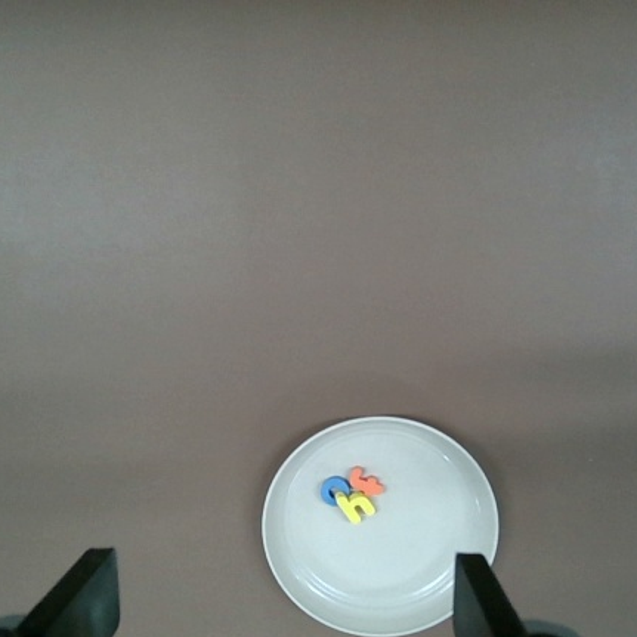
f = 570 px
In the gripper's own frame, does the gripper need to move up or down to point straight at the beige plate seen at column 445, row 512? down
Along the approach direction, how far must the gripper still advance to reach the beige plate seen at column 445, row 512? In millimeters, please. 321 millimeters
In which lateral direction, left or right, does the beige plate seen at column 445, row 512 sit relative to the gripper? right
